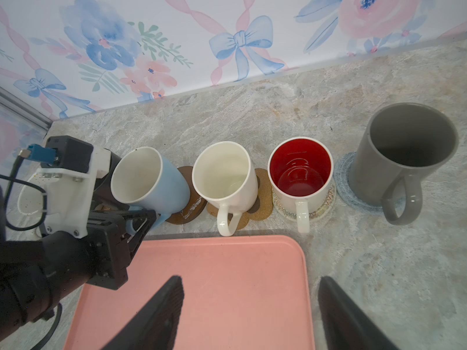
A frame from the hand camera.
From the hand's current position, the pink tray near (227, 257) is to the left.
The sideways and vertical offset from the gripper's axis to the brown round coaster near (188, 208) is 12 centimetres to the left and 13 centimetres down.
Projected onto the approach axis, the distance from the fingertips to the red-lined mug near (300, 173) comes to 23 centimetres.
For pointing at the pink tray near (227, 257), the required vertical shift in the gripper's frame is down.
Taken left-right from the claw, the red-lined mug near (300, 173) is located 8 centimetres to the right.
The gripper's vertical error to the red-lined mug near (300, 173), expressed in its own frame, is 5 centimetres down.
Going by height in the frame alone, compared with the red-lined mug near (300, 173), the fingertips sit lower.
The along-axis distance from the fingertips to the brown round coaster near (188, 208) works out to 24 centimetres.
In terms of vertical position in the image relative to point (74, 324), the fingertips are further up.
